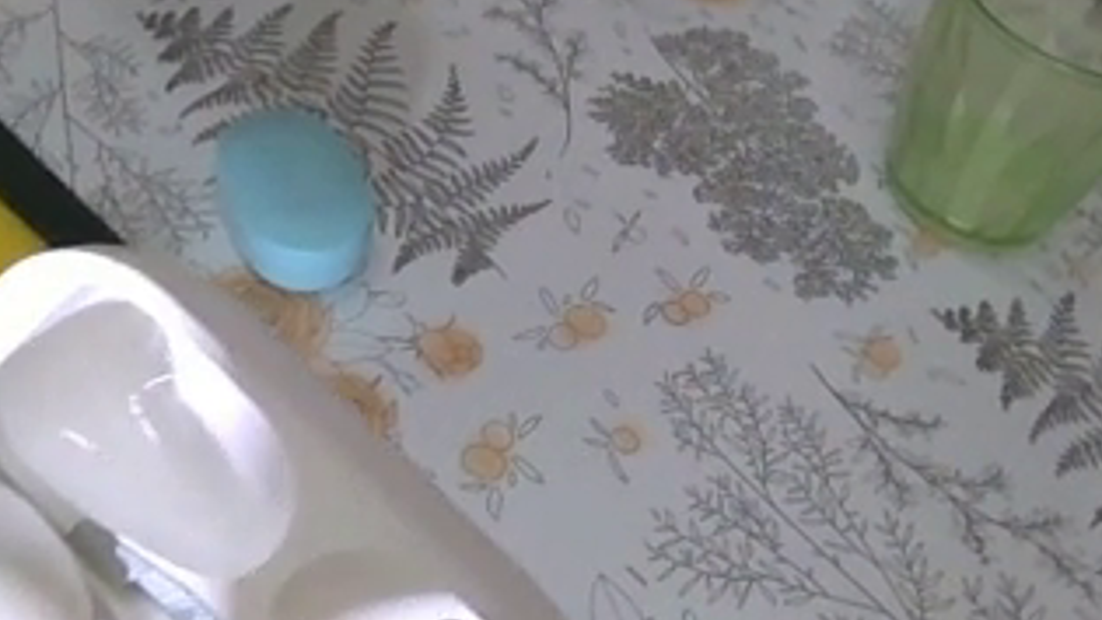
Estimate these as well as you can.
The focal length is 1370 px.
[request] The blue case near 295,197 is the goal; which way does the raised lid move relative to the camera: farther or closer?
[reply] Farther
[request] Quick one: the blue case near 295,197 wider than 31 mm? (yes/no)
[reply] Yes
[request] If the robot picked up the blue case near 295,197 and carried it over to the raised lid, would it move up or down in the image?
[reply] Down
